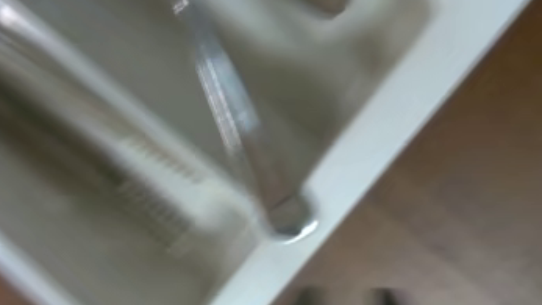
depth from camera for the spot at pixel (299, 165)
20.3 cm.
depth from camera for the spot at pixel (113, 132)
26.4 cm.
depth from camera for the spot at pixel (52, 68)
26.7 cm.
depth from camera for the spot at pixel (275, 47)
21.5 cm.
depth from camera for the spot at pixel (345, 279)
23.9 cm.
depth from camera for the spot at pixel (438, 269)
21.8 cm.
